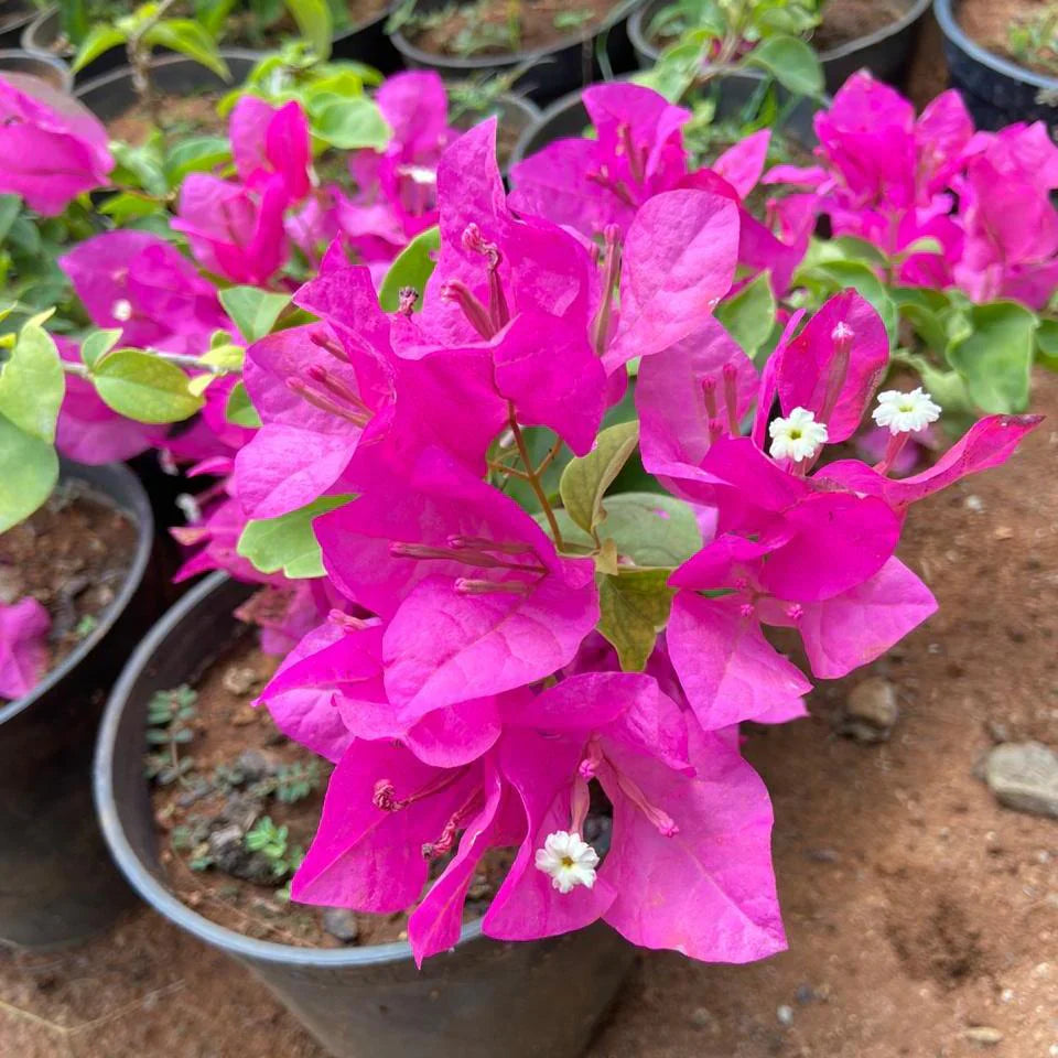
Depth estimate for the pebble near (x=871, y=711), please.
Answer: It's roughly 64.1 cm from the lens.
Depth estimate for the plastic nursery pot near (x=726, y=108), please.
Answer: It's roughly 92.1 cm from the lens.
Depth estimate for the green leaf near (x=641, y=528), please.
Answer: It's roughly 48.2 cm from the lens.
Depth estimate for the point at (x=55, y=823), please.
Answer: It's roughly 66.2 cm from the lens.
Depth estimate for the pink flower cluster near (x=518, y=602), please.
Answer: It's roughly 42.0 cm from the lens.
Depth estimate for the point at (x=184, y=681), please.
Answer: It's roughly 61.0 cm from the lens.
